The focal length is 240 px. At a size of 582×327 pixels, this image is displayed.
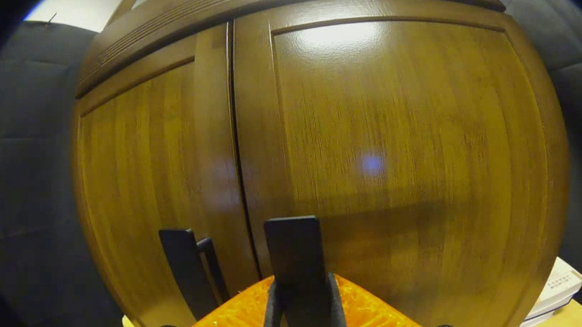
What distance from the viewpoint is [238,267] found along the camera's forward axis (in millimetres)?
159

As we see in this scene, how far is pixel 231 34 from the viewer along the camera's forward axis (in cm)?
16.0

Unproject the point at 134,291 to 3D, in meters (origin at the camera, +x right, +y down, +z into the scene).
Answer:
(-0.199, 0.172, 0.196)

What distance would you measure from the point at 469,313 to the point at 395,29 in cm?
26.7

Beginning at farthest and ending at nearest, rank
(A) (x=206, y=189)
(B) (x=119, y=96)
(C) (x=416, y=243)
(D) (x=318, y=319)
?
(B) (x=119, y=96), (A) (x=206, y=189), (C) (x=416, y=243), (D) (x=318, y=319)

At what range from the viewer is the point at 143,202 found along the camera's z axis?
0.595 feet

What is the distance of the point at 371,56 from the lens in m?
0.13

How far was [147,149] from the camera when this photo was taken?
17.9 centimetres

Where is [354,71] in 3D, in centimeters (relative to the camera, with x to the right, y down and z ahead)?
(4.0, -6.9, 13.8)

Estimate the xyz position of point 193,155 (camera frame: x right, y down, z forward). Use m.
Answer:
(-0.074, -0.008, 0.166)

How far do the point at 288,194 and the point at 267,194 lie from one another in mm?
15

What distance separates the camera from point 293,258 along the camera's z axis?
0.12 metres

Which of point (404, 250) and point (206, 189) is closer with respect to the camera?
point (404, 250)

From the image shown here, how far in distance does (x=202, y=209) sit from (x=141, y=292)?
174 mm

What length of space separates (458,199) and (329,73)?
127 millimetres

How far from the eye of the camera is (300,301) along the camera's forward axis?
0.366ft

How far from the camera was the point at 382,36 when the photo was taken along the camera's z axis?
0.13m

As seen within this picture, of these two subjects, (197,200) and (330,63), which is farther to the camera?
(197,200)

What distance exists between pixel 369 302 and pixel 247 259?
97mm

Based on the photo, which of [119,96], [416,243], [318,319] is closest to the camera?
[318,319]

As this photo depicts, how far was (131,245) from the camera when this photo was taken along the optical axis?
189 millimetres

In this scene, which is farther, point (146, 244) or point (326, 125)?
point (146, 244)

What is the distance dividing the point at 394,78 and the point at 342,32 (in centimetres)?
5.4
